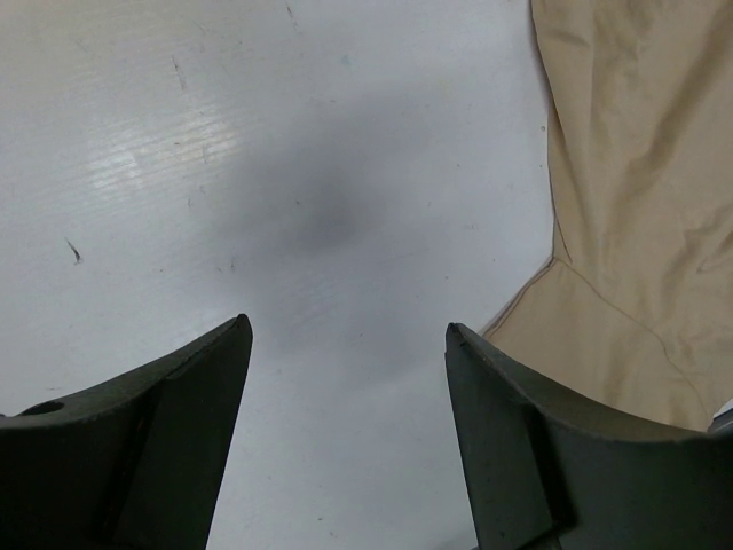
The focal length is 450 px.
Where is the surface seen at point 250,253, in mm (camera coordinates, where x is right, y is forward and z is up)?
(-65, 253, 14)

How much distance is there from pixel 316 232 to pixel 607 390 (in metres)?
0.254

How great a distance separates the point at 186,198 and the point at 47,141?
0.224 feet

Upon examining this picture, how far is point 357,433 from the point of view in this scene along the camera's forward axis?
0.296m

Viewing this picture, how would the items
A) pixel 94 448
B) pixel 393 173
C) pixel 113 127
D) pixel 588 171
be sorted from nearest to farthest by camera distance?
pixel 94 448, pixel 113 127, pixel 393 173, pixel 588 171

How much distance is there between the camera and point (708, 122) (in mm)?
299

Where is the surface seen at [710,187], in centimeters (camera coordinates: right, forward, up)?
(24.5, 31.4, 6.4)

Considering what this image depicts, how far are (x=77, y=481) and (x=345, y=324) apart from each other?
216 millimetres

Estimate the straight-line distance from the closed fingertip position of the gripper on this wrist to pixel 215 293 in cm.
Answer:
13.0

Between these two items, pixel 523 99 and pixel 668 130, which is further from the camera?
pixel 668 130

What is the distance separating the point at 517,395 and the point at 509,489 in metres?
0.018

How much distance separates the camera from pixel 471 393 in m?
0.115

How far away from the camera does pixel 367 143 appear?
25.5 cm

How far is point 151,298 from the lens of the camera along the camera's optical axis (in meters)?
0.245

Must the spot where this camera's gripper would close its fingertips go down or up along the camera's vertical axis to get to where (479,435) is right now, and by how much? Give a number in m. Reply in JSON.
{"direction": "down", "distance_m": 0.020}

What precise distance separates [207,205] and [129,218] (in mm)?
40

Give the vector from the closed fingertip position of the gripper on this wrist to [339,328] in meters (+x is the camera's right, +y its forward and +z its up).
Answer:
(-0.010, 0.127, -0.013)

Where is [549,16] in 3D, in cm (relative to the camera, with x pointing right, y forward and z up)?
(11.0, 26.3, 15.5)

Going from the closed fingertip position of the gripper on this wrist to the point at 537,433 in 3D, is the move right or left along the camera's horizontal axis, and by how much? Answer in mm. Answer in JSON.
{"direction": "right", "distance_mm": 34}

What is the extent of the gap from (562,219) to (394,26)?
15.9cm

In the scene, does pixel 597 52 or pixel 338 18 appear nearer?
pixel 338 18

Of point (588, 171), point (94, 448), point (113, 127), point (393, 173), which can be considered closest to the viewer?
point (94, 448)

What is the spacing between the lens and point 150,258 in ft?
0.789

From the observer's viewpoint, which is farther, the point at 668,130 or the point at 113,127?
the point at 668,130

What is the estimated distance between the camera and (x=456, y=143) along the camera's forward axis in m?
0.268

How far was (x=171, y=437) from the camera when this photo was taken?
0.091 meters

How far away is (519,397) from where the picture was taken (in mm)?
85
